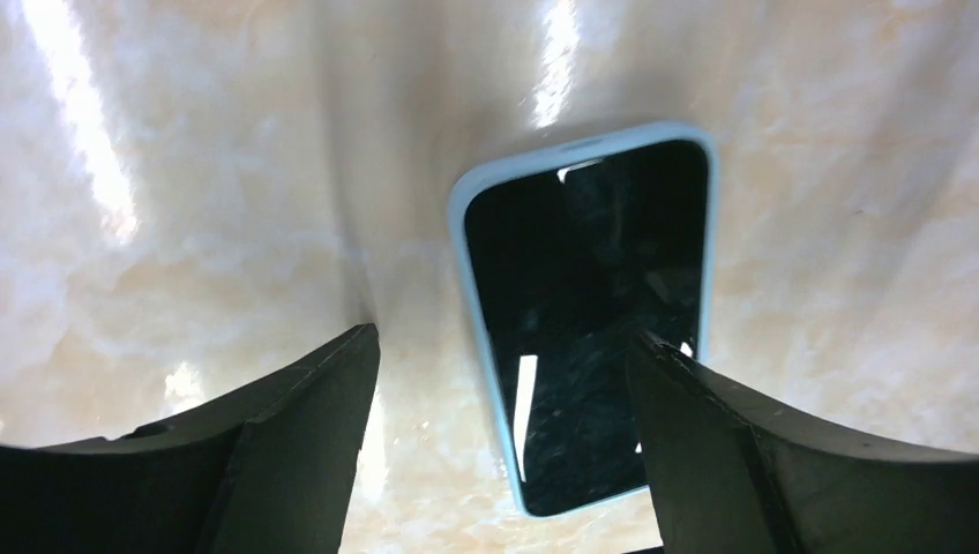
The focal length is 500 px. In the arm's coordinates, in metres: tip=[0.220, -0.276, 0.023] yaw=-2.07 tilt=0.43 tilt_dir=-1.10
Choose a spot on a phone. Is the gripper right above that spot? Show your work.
Phone: pixel (582, 216)
Spot straight below the gripper: (497, 340)
Offset right in the image ~ 0.023 m
Offset up in the image ~ 0.039 m
Image right, in the arm's axes = (cos(yaw), sin(yaw)) = (cos(-2.07), sin(-2.07)) = (-0.479, -0.878)
Image up, in the arm's axes = (-sin(yaw), cos(yaw)) = (0.878, -0.479)
Move = offset right * image right + offset up * image up = 0.023 * (-0.479, -0.878) + 0.039 * (0.878, -0.479) = (0.023, -0.039) m
Target = tip + move = (0.220, -0.276) + (0.023, -0.039) = (0.243, -0.315) m
Length of the move = sqrt(0.023**2 + (-0.039)**2) = 0.045 m
Lined up (within 0.02 m)? 0.045 >= 0.02, so no
